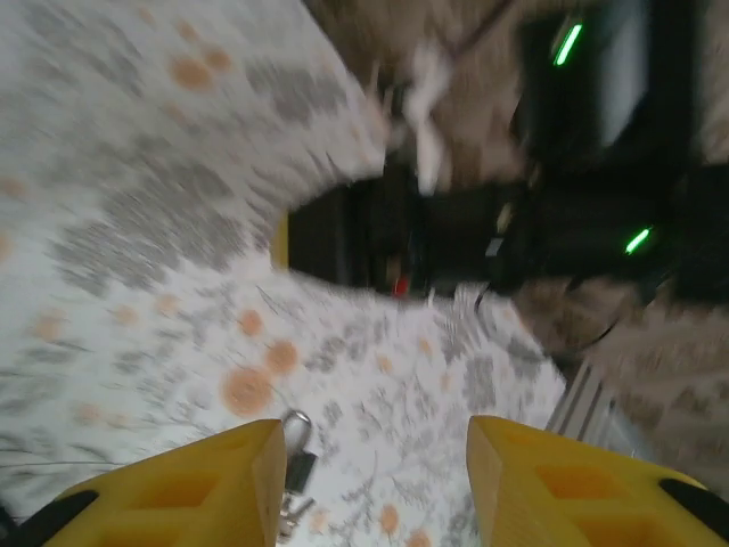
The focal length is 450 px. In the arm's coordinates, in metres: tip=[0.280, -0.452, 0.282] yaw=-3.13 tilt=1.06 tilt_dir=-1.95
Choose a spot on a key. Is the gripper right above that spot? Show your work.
Key: at (291, 515)
Spot straight below the gripper: (148, 486)
Error right in the image ≈ 0.104 m
Error up in the image ≈ -0.018 m
Image right, in the arm's axes = (cos(yaw), sin(yaw)) = (cos(-3.13), sin(-3.13)) = (-1.000, -0.012)
Image up, in the arm's axes = (-sin(yaw), cos(yaw)) = (0.012, -1.000)
Move = error right × image right + error up × image up = 0.104 × (-1.000, -0.012) + (-0.018) × (0.012, -1.000) = (-0.104, 0.017) m
New position = tip + move = (0.280, -0.452) + (-0.104, 0.017) = (0.176, -0.435) m
Length of the move = √((-0.104)² + 0.017²) = 0.105 m
Lined up (within 0.02 m)? 0.105 ≥ 0.02, so no
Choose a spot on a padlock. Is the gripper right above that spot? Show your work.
Padlock: at (299, 457)
Spot straight below the gripper: (148, 486)
Error right in the image ≈ 0.099 m
Error up in the image ≈ 0.021 m
Image right, in the arm's axes = (cos(yaw), sin(yaw)) = (cos(-3.13), sin(-3.13)) = (-1.000, -0.012)
Image up, in the arm's axes = (-sin(yaw), cos(yaw)) = (0.012, -1.000)
Move = error right × image right + error up × image up = 0.099 × (-1.000, -0.012) + 0.021 × (0.012, -1.000) = (-0.099, -0.022) m
New position = tip + move = (0.280, -0.452) + (-0.099, -0.022) = (0.181, -0.474) m
Length of the move = √((-0.099)² + (-0.022)²) = 0.101 m
Lined up (within 0.02 m)? 0.101 ≥ 0.02, so no
